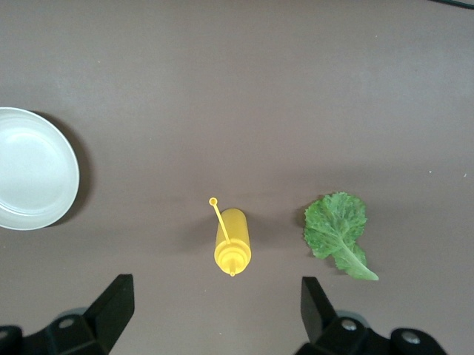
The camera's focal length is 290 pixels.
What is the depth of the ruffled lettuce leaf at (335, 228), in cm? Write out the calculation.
Physical span ≈ 14.0 cm
Endpoints: (329, 194), (343, 270)
Span in pixels = √((343 - 329)² + (270 - 194)²) = 77 px
Distance = focal length · physical span / span in pixels = 290 · 14.0 / 77 = 52.7 cm
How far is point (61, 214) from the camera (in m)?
0.471
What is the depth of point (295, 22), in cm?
44.3
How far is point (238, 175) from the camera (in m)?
0.489
